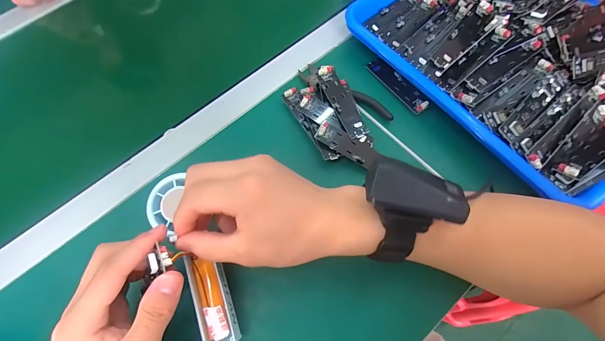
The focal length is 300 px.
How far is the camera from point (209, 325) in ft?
0.819

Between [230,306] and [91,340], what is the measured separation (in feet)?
0.337

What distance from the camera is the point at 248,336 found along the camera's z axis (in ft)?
0.917

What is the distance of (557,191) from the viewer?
0.928 ft

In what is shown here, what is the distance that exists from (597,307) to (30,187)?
1.376 m

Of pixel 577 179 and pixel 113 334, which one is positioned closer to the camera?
pixel 113 334

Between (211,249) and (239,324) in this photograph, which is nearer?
(211,249)

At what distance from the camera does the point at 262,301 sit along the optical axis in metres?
0.290

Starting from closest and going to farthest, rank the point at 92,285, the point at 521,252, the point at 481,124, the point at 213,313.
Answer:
the point at 92,285, the point at 521,252, the point at 213,313, the point at 481,124

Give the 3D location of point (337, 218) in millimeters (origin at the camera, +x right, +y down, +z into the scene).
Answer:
(26, 36, 228)

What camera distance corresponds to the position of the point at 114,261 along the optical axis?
0.209 metres

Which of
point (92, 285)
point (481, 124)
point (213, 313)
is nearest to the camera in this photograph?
point (92, 285)

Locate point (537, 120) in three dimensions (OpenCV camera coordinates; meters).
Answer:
(0.233, -0.050, 0.300)

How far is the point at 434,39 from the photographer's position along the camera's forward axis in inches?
13.73

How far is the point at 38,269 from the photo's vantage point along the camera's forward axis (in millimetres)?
308

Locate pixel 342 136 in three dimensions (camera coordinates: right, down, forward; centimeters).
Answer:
(4.3, -3.6, 32.4)

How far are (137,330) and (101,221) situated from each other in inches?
6.92

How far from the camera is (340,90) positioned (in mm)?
345

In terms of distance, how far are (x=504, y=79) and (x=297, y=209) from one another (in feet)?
0.885

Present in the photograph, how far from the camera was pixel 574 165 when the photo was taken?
0.922 feet

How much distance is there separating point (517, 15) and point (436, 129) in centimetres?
16.1

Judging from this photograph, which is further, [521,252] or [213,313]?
[213,313]

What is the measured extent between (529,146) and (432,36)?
0.160 m
